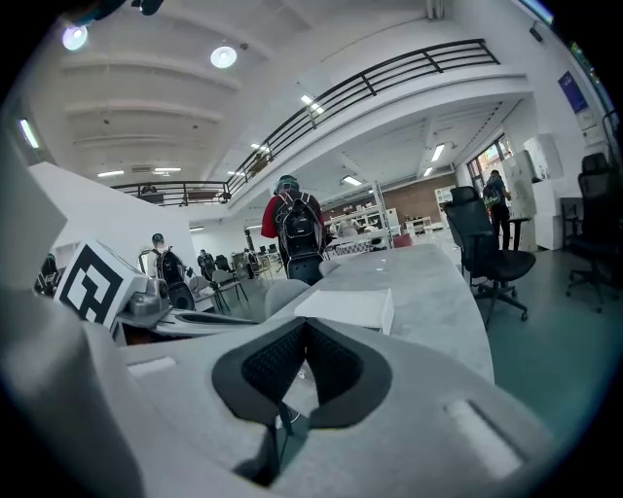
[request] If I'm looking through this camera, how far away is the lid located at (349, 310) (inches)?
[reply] The camera sees the lid located at (349, 310) at a depth of 14 in.
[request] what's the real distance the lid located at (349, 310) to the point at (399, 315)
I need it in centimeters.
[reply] The Euclidean distance from the lid located at (349, 310) to the point at (399, 315) measures 15 cm.
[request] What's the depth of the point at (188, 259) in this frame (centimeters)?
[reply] Measured from the camera, the point at (188, 259) is 252 cm away.
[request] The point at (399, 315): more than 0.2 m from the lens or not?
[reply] Yes
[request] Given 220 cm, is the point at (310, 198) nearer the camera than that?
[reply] Yes
